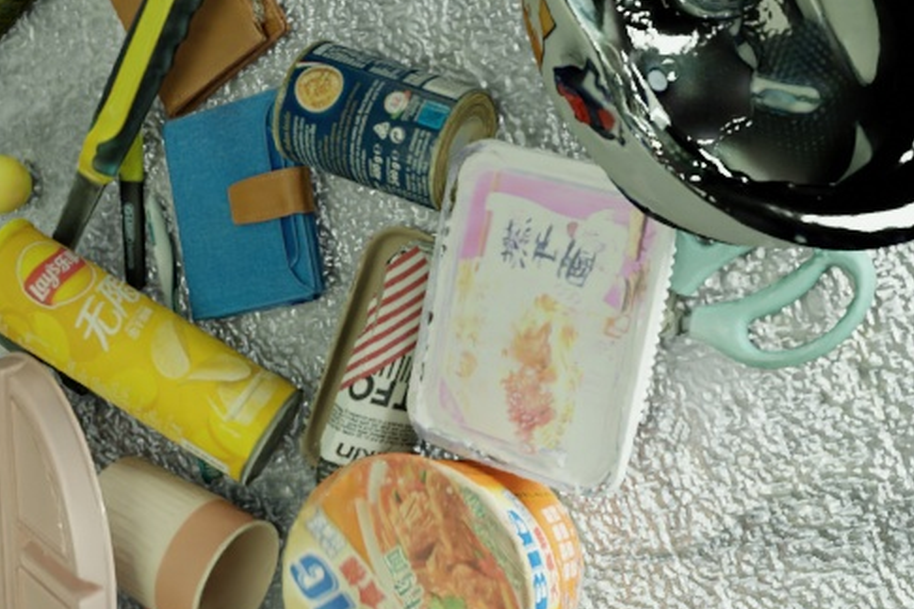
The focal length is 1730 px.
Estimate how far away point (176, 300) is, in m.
1.108
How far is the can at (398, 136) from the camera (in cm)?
100.3
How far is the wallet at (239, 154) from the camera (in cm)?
108.0
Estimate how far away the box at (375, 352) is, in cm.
101.9
